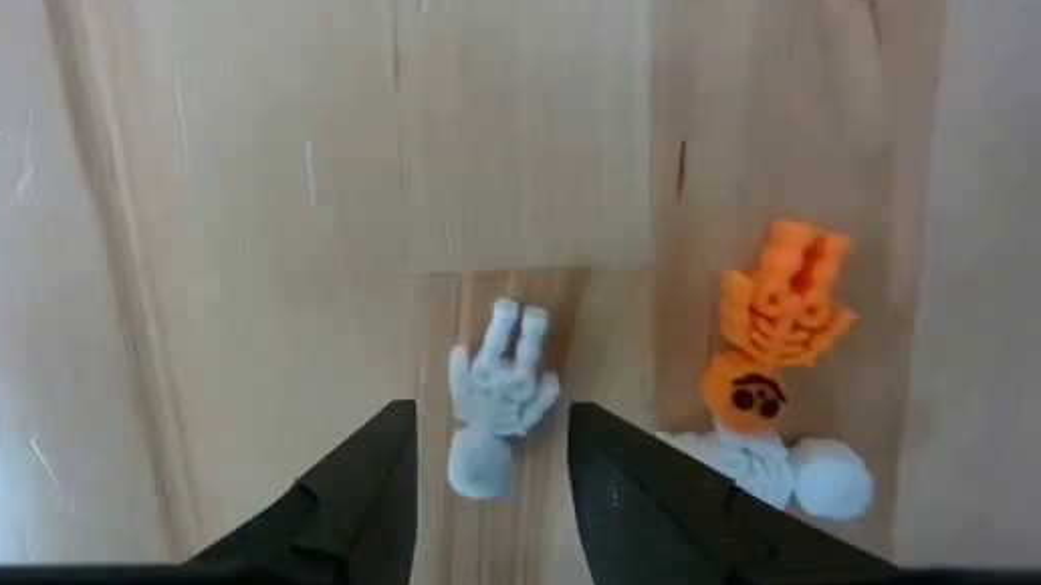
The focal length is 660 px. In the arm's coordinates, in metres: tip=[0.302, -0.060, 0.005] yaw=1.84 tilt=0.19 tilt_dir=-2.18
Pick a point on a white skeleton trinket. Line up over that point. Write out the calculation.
White skeleton trinket: at (495, 402)
Spot straight below the gripper: (497, 418)
Error right in the picture ≈ -0.001 m
Error up in the picture ≈ 0.003 m
Picture right, in the arm's axes = (cos(yaw), sin(yaw)) = (cos(1.84), sin(1.84)) = (-0.266, 0.964)
Picture up, in the arm's axes = (-sin(yaw), cos(yaw)) = (-0.964, -0.266)
Move = error right · picture right + error up · picture up = -0.001 · (-0.266, 0.964) + 0.003 · (-0.964, -0.266) = (-0.003, -0.002) m
Goal = tip + move = (0.302, -0.060) + (-0.003, -0.002) = (0.299, -0.062) m
Length of the move = √((-0.003)² + (-0.002)²) = 0.004 m
Lined up already (within 0.02 m)? 0.004 < 0.02, so yes
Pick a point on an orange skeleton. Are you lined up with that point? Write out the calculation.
Orange skeleton: at (781, 325)
Spot straight below the gripper: (497, 418)
Error right in the picture ≈ 0.044 m
Error up in the picture ≈ 0.019 m
Picture right, in the arm's axes = (cos(yaw), sin(yaw)) = (cos(1.84), sin(1.84)) = (-0.266, 0.964)
Picture up, in the arm's axes = (-sin(yaw), cos(yaw)) = (-0.964, -0.266)
Move = error right · picture right + error up · picture up = 0.044 · (-0.266, 0.964) + 0.019 · (-0.964, -0.266) = (-0.030, 0.037) m
Goal = tip + move = (0.302, -0.060) + (-0.030, 0.037) = (0.272, -0.023) m
Length of the move = √((-0.030)² + 0.037²) = 0.048 m
Lined up (within 0.02 m)? 0.048 ≥ 0.02, so no
